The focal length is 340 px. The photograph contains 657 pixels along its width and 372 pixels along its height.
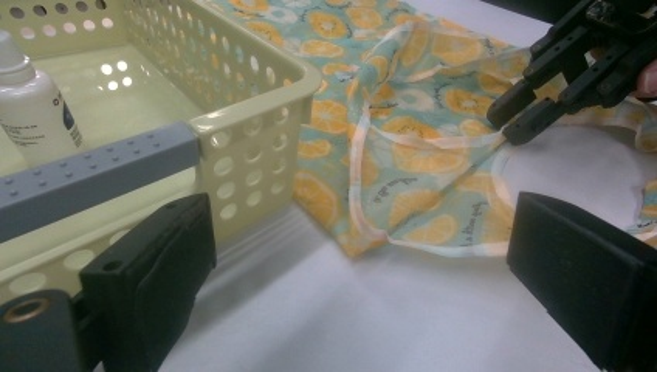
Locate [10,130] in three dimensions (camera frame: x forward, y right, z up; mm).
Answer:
(178, -170, 29)

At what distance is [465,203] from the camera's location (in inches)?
8.32

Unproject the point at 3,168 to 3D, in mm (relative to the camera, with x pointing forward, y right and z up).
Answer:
(202, -196, 11)

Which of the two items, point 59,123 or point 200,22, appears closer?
point 59,123

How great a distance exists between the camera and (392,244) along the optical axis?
188 millimetres

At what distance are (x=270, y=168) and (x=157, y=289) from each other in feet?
0.352

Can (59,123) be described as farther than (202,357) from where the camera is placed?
Yes

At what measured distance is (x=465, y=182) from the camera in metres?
0.224

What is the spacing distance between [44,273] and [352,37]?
0.377 meters

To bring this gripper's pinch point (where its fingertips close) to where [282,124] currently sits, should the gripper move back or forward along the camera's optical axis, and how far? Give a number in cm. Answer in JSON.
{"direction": "forward", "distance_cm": 3.6}

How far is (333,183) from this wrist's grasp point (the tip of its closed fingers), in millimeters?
94

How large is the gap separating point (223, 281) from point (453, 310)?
0.116 metres

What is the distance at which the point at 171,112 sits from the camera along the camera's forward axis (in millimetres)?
257

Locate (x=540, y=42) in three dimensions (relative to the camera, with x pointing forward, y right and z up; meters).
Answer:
(0.279, 0.177, 0.120)

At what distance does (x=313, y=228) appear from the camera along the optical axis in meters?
0.195

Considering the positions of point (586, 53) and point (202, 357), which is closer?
point (202, 357)

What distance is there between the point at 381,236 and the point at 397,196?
0.032 metres

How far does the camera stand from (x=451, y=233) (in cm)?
19.8

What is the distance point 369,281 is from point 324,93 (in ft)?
0.585

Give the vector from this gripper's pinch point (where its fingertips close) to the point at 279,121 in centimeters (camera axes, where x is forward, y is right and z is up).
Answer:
(3.5, -3.1, 3.6)

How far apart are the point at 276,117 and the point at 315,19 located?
1.016ft

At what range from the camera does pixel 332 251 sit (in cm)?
18.5

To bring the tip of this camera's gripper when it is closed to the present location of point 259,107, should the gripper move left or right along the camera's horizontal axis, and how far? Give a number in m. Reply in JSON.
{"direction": "left", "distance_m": 0.036}

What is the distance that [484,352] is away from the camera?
0.509 ft

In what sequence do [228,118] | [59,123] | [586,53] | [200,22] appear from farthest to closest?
[586,53], [200,22], [59,123], [228,118]

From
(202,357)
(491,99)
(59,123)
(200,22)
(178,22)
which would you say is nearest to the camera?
(202,357)

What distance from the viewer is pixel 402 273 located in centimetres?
18.1
